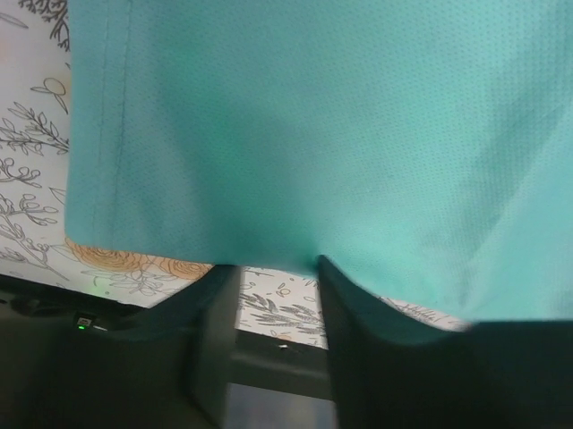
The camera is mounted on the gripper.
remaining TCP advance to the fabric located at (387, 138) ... 1.3 cm
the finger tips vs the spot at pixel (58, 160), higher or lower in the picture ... lower
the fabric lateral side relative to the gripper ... right
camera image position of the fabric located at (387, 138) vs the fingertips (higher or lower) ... higher
